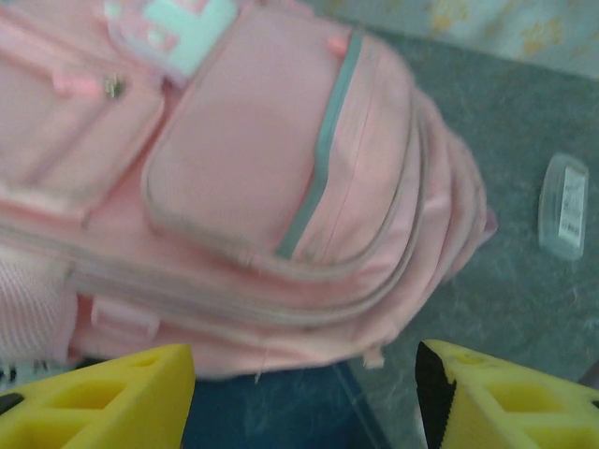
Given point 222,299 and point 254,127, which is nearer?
point 222,299

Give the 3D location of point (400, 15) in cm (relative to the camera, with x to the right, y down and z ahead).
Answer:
(13.3, -26.5, 46.1)

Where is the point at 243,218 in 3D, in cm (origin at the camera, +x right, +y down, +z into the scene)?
(-3.0, -0.4, 21.4)

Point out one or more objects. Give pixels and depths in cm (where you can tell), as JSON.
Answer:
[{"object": "clear case", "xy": [554, 182]}, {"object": "student bag", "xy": [281, 187], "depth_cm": 22.8}, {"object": "white sticker", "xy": [571, 210], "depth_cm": 37.3}]

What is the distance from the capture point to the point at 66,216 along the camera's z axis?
193 mm

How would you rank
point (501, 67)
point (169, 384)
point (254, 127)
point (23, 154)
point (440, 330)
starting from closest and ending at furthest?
1. point (169, 384)
2. point (23, 154)
3. point (254, 127)
4. point (440, 330)
5. point (501, 67)

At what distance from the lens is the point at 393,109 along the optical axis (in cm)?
26.3

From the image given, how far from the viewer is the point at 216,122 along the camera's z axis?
243mm

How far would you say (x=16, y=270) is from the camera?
0.185m

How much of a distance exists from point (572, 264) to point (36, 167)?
45.8 cm

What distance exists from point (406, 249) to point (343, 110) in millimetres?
103

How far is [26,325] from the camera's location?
18.7 centimetres

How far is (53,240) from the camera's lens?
189mm

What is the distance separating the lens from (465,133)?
41.6cm

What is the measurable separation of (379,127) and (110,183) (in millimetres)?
176

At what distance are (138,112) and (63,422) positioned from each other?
0.694ft

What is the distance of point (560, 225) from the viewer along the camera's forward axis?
360 mm

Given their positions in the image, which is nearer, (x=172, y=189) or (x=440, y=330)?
(x=172, y=189)
